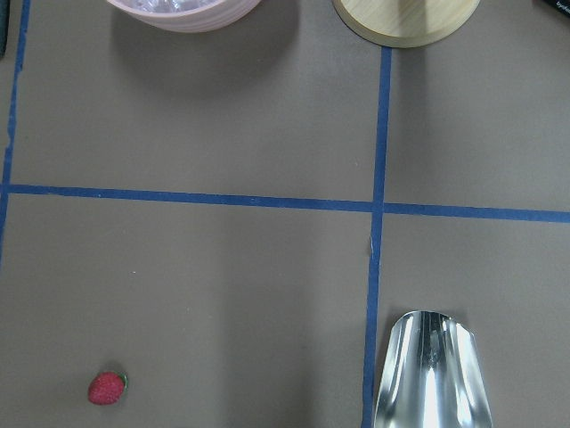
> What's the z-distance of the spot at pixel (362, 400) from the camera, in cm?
Roughly 38.6 cm
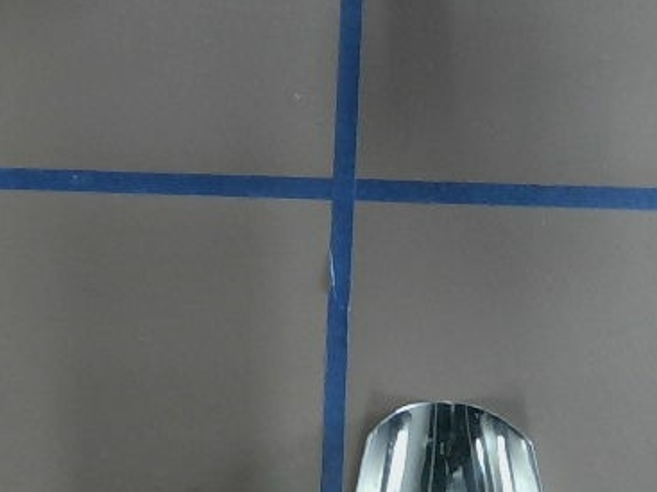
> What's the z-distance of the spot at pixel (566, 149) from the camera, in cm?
Roughly 37.4 cm
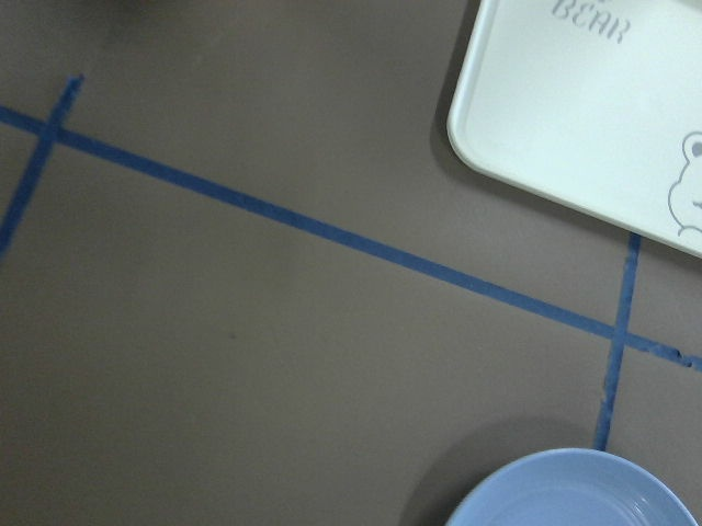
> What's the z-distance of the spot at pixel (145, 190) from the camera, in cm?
Roughly 32.2 cm
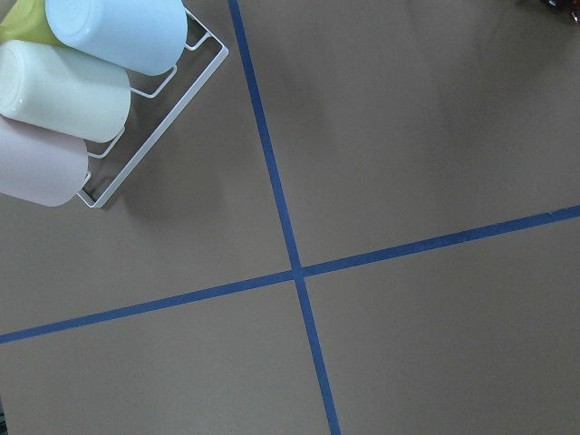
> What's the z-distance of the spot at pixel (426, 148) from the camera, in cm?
Roughly 39.2 cm
